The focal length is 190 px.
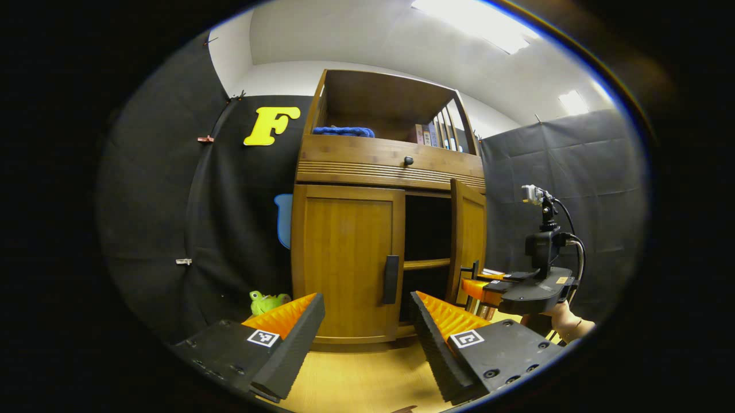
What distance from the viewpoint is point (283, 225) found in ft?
2.808

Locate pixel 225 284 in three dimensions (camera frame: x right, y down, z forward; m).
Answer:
(-0.740, 0.454, 0.678)

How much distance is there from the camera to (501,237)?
3.586 feet

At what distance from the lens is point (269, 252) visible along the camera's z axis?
81.3 centimetres

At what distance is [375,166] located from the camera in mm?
479

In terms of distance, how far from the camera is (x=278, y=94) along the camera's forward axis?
91.7 centimetres

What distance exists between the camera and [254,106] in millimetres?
845

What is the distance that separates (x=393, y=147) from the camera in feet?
1.630

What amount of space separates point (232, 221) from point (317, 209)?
2.093 ft

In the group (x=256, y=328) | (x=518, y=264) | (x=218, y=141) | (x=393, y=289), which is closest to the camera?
(x=256, y=328)

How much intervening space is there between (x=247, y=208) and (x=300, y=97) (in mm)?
881

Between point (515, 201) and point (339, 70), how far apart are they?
144.1 cm

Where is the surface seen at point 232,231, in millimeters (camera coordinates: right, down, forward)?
(-676, 129, 743)

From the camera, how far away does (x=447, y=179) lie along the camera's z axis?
0.501 metres

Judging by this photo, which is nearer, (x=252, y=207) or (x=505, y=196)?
(x=252, y=207)

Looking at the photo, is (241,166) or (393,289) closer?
(393,289)

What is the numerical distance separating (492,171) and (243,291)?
198.8 centimetres

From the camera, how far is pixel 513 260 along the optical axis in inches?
37.58

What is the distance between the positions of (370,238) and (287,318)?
0.368 meters

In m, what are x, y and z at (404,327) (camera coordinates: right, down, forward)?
(0.129, 0.455, 0.493)

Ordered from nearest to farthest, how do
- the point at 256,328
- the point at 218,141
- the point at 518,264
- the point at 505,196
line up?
the point at 256,328
the point at 218,141
the point at 518,264
the point at 505,196

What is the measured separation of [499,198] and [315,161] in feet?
4.508

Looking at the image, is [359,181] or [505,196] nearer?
[359,181]
